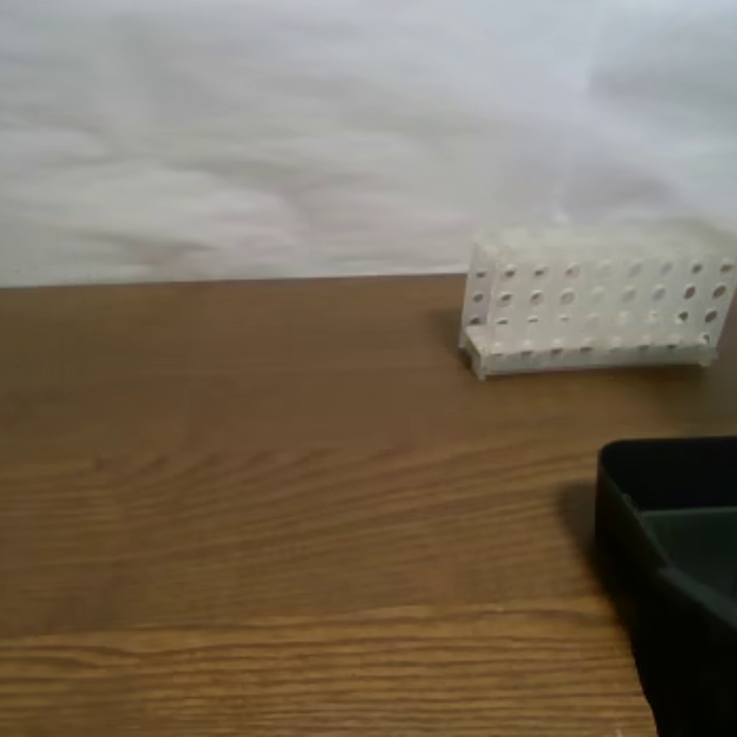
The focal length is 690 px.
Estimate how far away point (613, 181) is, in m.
0.617
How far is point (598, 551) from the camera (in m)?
0.340
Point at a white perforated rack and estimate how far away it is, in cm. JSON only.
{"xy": [589, 295], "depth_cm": 46.2}
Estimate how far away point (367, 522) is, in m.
0.357
